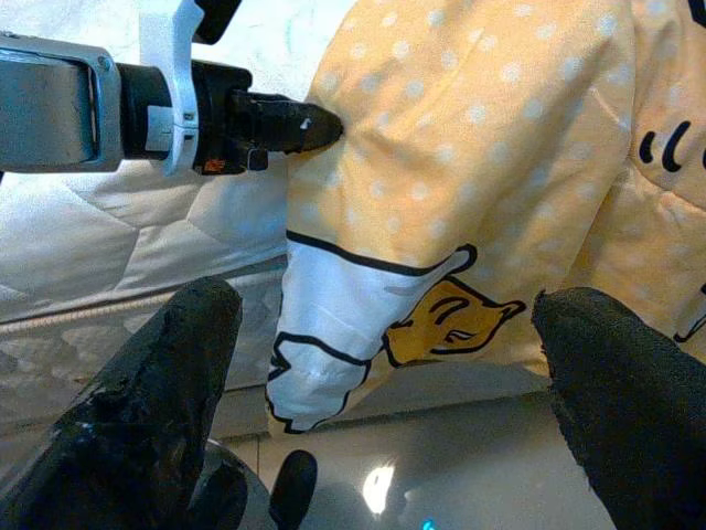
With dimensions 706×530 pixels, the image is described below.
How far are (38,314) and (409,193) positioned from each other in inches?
14.43

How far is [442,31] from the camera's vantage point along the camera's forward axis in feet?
0.85

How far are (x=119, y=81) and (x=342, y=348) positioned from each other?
209 mm

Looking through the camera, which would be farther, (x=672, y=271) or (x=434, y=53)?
(x=672, y=271)

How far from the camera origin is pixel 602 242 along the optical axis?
1.020 ft

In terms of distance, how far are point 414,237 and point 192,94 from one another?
147 millimetres

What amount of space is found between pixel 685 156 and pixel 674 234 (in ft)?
0.19

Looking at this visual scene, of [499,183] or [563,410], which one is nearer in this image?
[563,410]

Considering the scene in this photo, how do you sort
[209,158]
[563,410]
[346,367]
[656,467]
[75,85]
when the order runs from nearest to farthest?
[656,467], [563,410], [75,85], [209,158], [346,367]

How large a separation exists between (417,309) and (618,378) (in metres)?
0.28

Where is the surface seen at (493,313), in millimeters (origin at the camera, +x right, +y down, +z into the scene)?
(114, 40, 358)

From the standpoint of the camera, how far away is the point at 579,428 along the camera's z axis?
84 mm

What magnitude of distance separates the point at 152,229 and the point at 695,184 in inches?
14.27

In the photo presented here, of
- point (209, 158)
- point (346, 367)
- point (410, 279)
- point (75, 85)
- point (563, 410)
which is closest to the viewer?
point (563, 410)

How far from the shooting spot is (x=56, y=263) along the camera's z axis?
37.0 centimetres

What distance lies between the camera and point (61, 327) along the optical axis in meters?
0.43

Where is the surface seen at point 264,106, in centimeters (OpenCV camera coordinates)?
(-4.6, -8.3, 23.8)

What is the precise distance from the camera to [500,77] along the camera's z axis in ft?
0.80

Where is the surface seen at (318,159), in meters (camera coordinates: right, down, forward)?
(-0.021, -0.065, 0.285)

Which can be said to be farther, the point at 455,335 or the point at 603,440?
the point at 455,335

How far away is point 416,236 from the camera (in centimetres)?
27.8

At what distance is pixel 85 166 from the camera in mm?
199

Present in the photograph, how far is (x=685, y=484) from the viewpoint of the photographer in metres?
0.06
